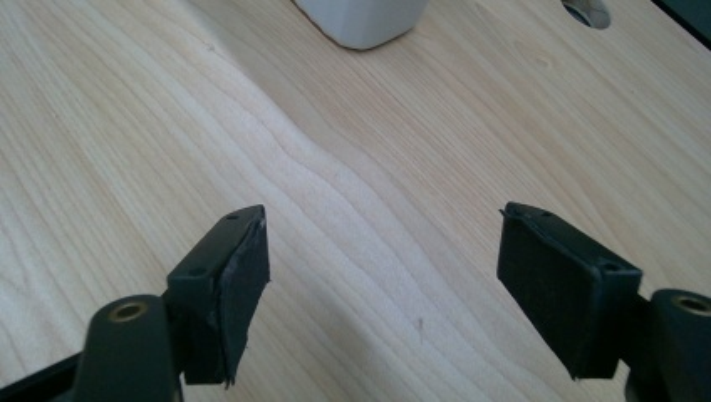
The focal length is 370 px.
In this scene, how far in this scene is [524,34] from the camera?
0.260 meters

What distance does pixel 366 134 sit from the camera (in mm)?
187

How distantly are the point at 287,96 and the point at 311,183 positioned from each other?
0.049 m

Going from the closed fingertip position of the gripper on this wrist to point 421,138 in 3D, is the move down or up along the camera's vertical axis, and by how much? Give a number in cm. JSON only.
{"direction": "up", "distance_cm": 4.3}

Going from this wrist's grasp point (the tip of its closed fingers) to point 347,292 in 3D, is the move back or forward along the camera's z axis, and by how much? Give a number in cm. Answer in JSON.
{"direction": "forward", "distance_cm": 4.0}

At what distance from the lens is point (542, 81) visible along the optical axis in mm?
244

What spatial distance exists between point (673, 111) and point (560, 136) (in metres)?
0.122

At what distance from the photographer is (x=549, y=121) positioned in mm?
229

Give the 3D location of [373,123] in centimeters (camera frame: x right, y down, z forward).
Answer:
(1.0, -4.1, 19.1)

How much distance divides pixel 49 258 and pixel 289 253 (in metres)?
0.085

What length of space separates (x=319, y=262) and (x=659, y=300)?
0.374 feet

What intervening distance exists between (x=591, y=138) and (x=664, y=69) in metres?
0.131

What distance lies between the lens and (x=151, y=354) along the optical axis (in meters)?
0.053

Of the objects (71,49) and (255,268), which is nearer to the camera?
(255,268)

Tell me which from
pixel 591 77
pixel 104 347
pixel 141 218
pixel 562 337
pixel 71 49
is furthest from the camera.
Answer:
pixel 591 77

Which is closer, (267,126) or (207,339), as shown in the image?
(207,339)

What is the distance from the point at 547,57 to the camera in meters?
0.256

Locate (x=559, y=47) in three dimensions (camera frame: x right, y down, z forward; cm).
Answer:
(15.0, -11.3, 26.5)

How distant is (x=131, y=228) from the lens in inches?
5.50

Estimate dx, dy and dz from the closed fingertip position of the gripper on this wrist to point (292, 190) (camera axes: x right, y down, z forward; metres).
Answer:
(-0.037, -0.014, 0.052)

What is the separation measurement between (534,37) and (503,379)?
0.760 ft

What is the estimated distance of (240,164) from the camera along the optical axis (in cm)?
16.2

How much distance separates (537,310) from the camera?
0.083m

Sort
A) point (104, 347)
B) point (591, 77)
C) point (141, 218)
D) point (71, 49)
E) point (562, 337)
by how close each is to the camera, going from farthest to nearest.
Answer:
1. point (591, 77)
2. point (71, 49)
3. point (141, 218)
4. point (562, 337)
5. point (104, 347)

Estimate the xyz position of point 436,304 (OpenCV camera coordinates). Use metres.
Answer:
(0.037, 0.045, 0.161)

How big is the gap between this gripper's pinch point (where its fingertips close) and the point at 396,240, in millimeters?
57

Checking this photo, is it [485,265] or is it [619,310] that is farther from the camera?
[485,265]
